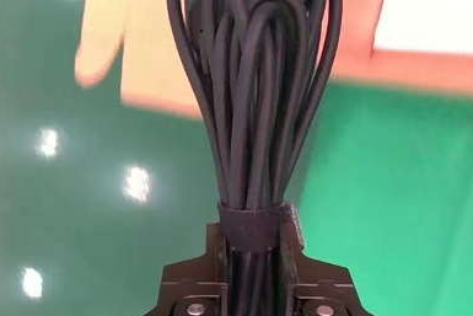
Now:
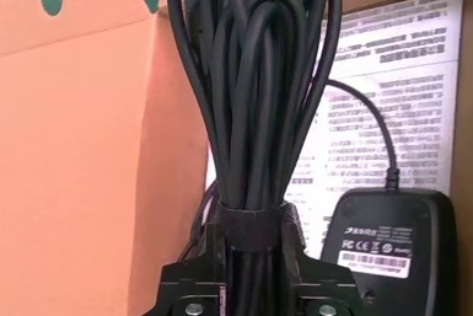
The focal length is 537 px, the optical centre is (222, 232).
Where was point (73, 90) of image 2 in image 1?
out of view
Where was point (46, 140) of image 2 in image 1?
out of view
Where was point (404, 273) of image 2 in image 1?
out of view
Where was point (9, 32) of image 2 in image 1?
out of view
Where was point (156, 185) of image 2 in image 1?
out of view
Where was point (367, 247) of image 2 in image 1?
out of view
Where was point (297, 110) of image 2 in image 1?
on the gripper
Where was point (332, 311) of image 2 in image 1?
on the gripper
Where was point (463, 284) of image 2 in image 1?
out of view
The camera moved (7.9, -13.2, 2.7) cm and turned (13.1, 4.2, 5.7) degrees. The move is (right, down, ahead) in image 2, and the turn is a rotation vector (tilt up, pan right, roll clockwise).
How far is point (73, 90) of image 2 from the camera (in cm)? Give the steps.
Match in image 1: out of view, so can't triangulate
Depth ≈ 32.8 cm
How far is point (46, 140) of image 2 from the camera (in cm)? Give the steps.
Match in image 1: out of view, so can't triangulate
Depth ≈ 34.5 cm
